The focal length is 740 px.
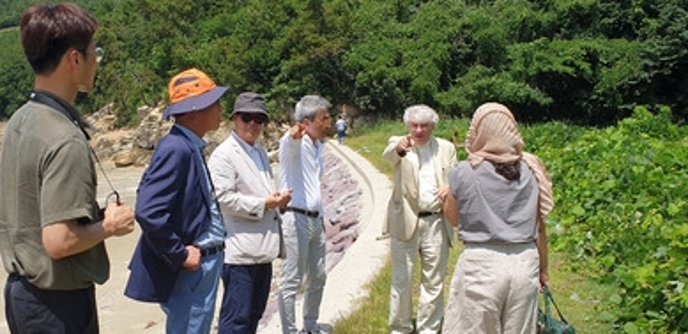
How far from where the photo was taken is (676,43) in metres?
32.2

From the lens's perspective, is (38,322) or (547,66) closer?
(38,322)

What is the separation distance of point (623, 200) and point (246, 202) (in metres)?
5.18

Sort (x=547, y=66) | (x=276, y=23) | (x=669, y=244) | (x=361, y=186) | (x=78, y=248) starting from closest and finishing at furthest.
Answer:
(x=78, y=248) < (x=669, y=244) < (x=361, y=186) < (x=547, y=66) < (x=276, y=23)

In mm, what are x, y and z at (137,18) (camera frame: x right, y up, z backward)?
(-14630, 10524, -51346)

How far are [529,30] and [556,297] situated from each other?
3009 centimetres

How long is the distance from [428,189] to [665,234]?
5.20 feet

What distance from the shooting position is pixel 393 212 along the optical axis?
5346 millimetres

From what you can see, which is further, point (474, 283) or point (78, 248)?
point (474, 283)

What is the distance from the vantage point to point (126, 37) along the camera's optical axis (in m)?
50.6

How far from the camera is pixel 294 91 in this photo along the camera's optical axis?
1453 inches

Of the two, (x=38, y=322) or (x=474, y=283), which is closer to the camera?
(x=38, y=322)

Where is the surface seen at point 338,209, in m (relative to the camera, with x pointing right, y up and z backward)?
(-0.12, -0.86, -15.03)

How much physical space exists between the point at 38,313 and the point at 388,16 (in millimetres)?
36683

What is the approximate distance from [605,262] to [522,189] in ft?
13.3

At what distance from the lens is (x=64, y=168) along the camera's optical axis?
7.77 ft

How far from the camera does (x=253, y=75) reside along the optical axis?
3901 centimetres

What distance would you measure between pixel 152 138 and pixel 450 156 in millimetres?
32751

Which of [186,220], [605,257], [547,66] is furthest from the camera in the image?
[547,66]

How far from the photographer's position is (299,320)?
5.94m

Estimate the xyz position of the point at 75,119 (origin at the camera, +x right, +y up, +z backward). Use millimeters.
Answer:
(-942, 168, -2524)

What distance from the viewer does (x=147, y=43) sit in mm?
48566

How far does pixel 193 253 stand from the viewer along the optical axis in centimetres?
320
